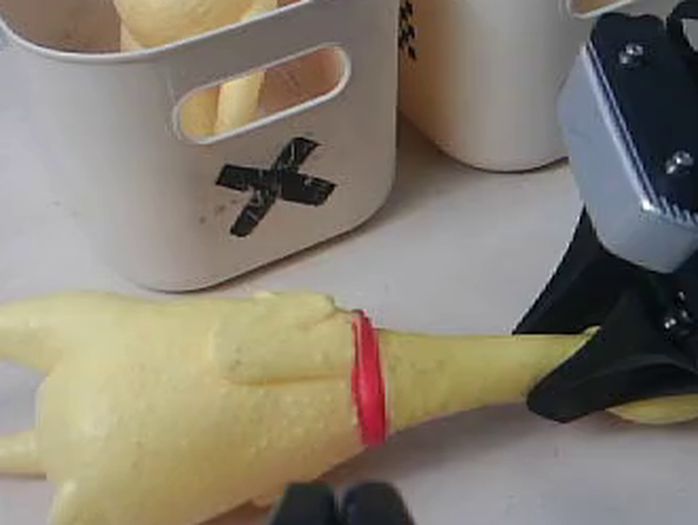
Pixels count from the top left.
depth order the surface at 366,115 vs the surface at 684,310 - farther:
the surface at 366,115
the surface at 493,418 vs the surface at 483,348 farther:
the surface at 493,418
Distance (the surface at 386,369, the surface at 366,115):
15.2 cm
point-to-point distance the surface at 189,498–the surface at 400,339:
9.3 cm
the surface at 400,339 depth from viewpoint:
37.4 cm
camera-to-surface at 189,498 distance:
35.8 cm
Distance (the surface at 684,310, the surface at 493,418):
12.8 cm
